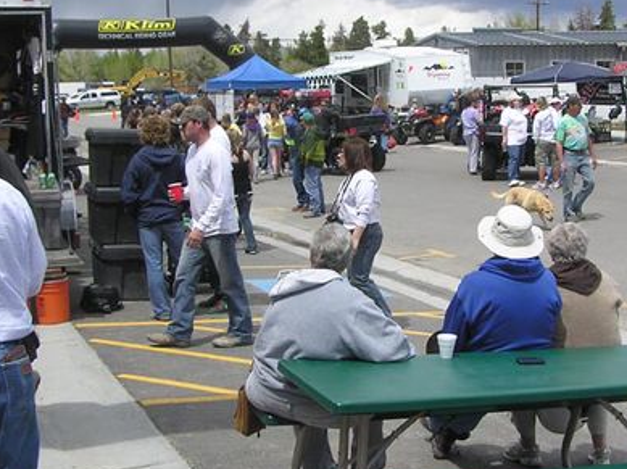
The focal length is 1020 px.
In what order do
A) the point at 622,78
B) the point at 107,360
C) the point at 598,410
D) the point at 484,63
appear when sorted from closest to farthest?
1. the point at 598,410
2. the point at 107,360
3. the point at 622,78
4. the point at 484,63

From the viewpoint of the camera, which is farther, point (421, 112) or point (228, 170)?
point (421, 112)

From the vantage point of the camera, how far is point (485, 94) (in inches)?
1026

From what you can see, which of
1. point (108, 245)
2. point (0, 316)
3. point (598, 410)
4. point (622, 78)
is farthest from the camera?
point (622, 78)

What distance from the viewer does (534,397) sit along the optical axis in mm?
4230

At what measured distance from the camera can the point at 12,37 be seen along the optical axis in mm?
12471

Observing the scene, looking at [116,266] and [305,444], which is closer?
[305,444]

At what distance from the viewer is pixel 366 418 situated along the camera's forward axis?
13.8ft

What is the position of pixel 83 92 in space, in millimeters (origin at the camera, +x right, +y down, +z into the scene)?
(-15116, -9315, 67304)

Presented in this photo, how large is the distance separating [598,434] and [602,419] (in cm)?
8

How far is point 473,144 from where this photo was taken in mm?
22765

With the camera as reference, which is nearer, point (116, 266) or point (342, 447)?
point (342, 447)

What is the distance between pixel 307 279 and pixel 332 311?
0.20m

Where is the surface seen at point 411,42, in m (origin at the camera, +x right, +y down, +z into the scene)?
(7.11, -13.87, 73.35)

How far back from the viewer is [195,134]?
25.5ft

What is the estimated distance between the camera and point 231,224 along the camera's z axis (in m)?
7.70

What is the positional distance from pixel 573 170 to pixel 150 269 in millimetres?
8287

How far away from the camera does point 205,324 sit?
884cm

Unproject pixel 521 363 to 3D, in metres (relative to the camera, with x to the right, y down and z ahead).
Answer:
(0.96, 0.60, 4.73)

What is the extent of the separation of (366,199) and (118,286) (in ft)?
9.44

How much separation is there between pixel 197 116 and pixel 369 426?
12.2 ft

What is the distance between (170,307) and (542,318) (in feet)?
14.9

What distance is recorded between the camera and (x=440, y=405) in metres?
4.08
